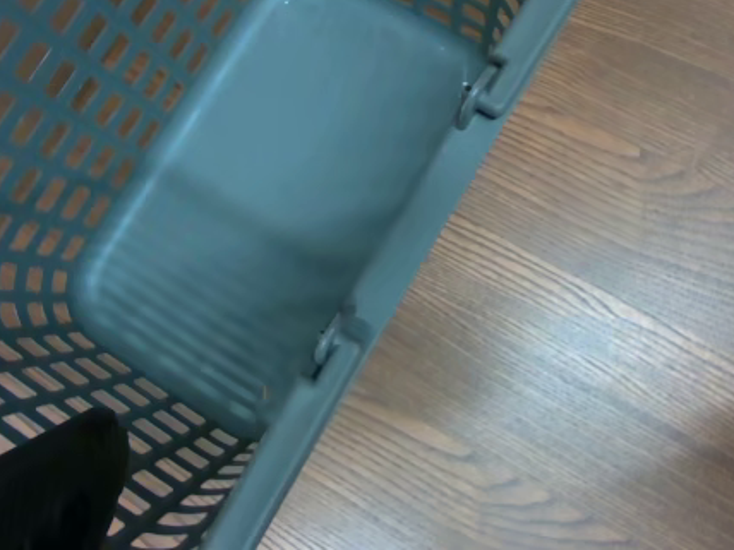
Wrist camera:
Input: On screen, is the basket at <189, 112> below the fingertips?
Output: No
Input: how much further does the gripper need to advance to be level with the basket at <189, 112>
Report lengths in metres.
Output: 0.400 m
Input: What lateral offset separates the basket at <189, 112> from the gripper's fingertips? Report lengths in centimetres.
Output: Left: 19.8 cm
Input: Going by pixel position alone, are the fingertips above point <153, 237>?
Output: No
